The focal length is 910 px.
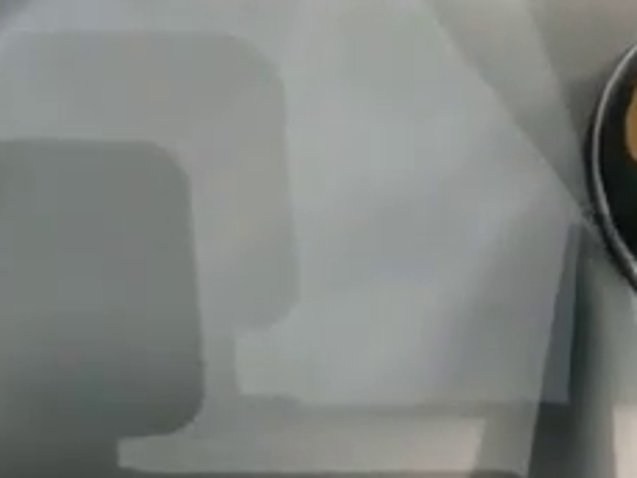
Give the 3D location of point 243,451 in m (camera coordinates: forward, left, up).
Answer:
(0.133, 0.011, -0.032)

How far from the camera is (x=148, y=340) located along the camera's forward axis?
138 mm

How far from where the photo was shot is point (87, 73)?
0.15m

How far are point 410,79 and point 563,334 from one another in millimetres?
50

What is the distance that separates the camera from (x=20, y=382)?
0.13m

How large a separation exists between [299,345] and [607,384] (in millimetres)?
47

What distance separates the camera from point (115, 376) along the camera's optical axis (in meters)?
0.14

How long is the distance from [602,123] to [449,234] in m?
0.03

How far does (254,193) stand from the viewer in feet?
0.49

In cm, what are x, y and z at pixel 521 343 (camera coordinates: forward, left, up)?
(14.4, -3.1, -1.6)

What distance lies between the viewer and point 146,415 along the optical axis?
13.4 centimetres

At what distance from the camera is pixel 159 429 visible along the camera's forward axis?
13.3cm

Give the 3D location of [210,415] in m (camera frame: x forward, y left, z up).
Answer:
(0.135, 0.016, -0.027)

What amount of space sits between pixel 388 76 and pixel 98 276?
6.0 centimetres

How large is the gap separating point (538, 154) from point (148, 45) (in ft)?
0.23

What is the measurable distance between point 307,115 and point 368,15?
0.075 ft

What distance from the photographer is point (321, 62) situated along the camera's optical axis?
0.16m

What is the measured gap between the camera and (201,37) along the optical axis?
160 mm
